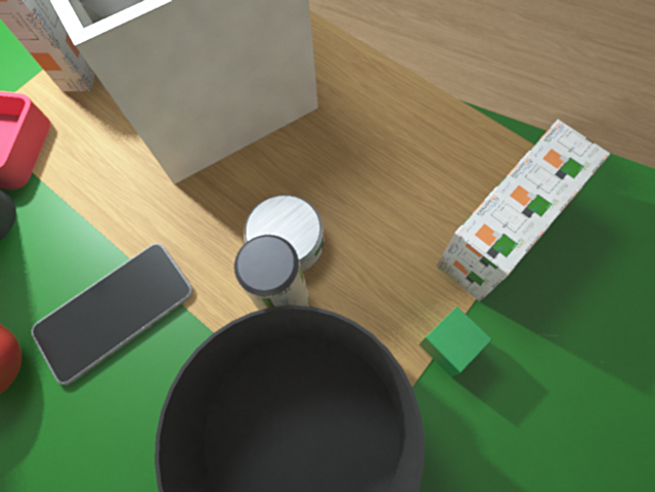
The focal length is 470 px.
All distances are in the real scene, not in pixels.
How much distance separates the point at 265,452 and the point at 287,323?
5.09 inches

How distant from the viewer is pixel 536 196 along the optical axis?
0.435 metres

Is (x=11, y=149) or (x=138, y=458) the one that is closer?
(x=138, y=458)

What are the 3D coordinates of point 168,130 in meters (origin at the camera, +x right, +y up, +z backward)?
(-0.162, 0.118, -0.484)

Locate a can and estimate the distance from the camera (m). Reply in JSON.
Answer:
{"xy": [289, 224], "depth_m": 0.500}

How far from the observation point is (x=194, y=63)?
0.432m

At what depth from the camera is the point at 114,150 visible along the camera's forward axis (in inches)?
22.91

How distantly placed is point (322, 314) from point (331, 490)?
17.7cm

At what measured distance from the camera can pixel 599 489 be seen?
0.435 meters

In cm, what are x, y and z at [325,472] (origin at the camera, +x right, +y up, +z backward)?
(-0.1, -21.1, -44.3)

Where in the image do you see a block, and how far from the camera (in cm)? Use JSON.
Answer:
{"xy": [454, 341], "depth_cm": 44.2}

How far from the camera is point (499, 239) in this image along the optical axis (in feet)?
1.383

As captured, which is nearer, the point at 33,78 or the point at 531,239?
the point at 531,239

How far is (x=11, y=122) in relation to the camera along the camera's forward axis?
0.598m

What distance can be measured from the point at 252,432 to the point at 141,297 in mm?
183

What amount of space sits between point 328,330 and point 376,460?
0.130 meters

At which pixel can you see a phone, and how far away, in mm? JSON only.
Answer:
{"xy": [111, 314], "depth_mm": 500}

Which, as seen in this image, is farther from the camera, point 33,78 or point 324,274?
point 33,78

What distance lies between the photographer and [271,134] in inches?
22.91

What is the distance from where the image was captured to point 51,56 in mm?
558
